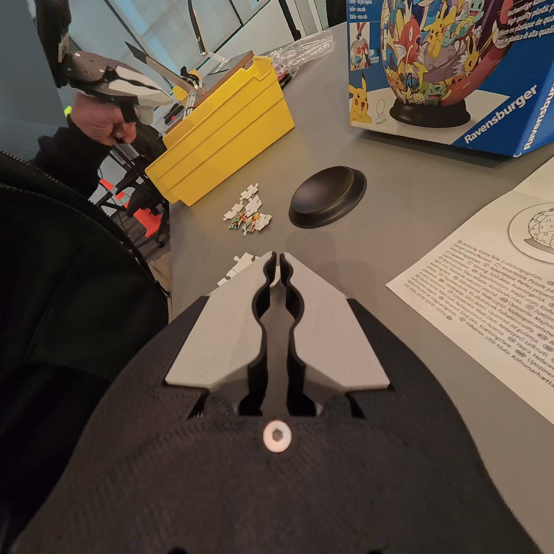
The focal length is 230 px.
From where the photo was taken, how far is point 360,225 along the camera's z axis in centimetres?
21.2

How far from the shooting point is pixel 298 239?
0.812 feet

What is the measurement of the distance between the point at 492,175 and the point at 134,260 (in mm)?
372

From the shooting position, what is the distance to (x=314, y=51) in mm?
625

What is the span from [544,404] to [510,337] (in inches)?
1.18

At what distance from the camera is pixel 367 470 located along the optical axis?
0.147 feet

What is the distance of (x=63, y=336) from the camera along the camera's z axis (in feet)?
0.666

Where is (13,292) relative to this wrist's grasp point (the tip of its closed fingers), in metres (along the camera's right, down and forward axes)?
(-0.210, 0.027, 0.032)

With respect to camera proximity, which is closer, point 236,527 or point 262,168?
point 236,527

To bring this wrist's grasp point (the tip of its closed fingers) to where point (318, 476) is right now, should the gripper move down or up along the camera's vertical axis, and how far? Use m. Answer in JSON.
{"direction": "down", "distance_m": 0.053}

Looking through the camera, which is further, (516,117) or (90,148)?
(90,148)

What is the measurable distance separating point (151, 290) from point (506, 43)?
1.226 ft

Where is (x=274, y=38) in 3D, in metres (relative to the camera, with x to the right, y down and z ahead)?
(-0.040, -3.918, 3.823)

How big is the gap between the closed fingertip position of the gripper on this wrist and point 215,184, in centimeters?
37.7

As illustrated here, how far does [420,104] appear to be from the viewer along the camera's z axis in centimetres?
19.7

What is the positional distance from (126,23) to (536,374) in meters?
5.401

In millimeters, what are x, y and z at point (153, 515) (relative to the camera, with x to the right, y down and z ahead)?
(-21, 40, 39)

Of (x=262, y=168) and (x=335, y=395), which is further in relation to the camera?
(x=262, y=168)

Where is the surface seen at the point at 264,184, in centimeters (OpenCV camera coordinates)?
(-1.9, -14.5, 36.4)

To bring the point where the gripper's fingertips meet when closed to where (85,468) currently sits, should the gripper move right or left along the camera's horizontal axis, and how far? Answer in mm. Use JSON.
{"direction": "left", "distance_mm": 40}

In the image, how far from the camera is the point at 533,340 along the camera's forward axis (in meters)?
0.112

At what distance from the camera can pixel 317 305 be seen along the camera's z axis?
91mm

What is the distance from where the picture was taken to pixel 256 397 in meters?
0.172

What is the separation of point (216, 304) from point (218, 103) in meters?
0.592

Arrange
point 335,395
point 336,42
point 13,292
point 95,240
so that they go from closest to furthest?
1. point 335,395
2. point 13,292
3. point 95,240
4. point 336,42

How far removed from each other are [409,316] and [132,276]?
296 millimetres

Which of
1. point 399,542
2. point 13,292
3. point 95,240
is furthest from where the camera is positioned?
point 95,240
